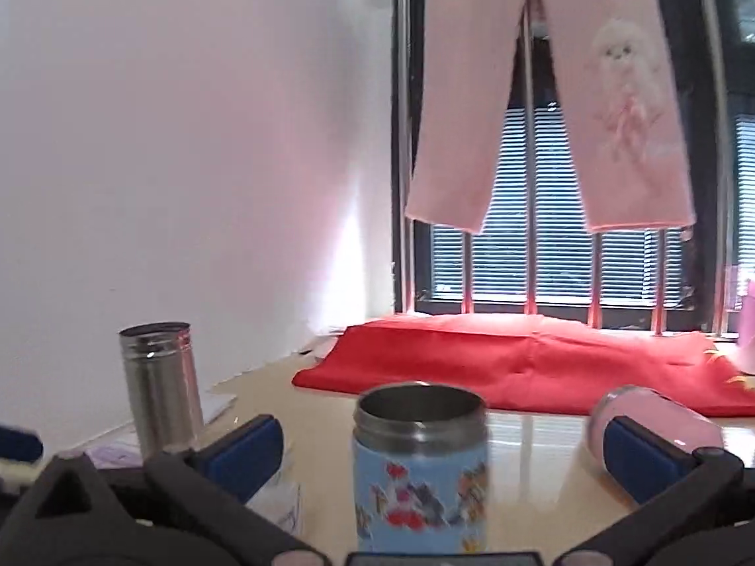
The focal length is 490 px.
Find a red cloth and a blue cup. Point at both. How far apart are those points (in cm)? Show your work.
Red cloth: pixel (540, 364), depth ≈ 70.4 cm
Blue cup: pixel (419, 445), depth ≈ 24.9 cm
Difference across the image ≈ 15.0 cm
Depth difference = 70.4 - 24.9 = 45.5 cm
Distance = √(difference across the image² + depth difference²) = √(15.0² + 45.5²) = 47.9 cm
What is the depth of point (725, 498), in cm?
7.6
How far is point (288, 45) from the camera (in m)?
0.78
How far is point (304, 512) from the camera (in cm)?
35.6
